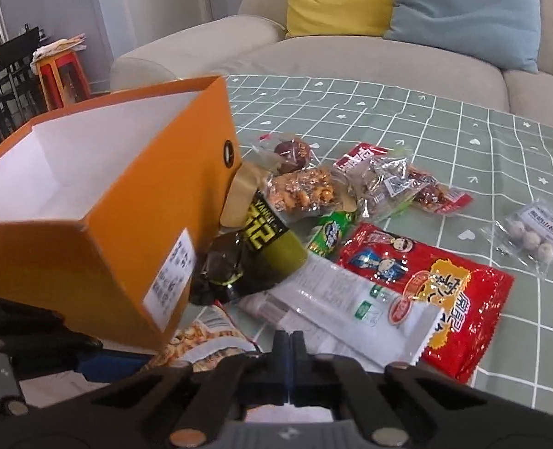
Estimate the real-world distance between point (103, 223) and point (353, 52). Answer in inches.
30.0 in
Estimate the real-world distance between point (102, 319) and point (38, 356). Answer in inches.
3.4 in
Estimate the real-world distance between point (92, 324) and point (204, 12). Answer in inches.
124.5 in
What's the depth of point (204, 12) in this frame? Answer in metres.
2.624 m
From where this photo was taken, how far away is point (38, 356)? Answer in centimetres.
11.9 cm
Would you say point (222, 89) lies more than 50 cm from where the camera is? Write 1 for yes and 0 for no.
0
